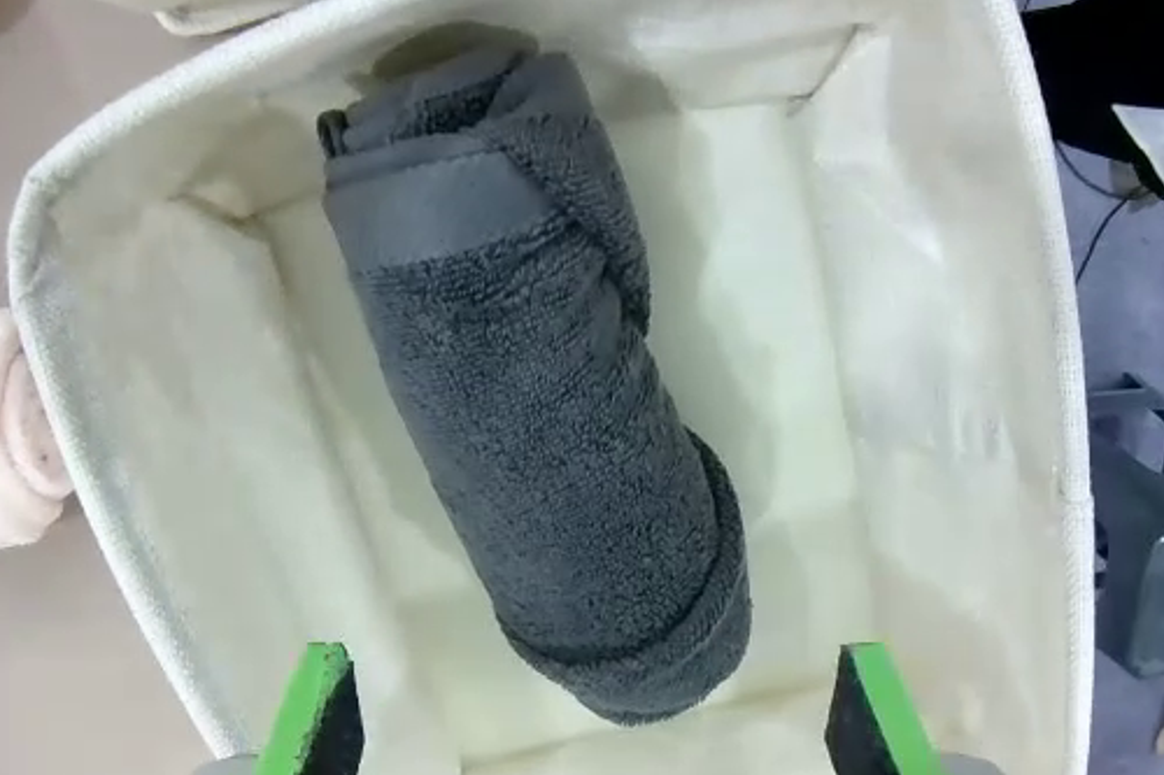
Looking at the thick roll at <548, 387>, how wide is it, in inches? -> It's about 2.6 inches across.
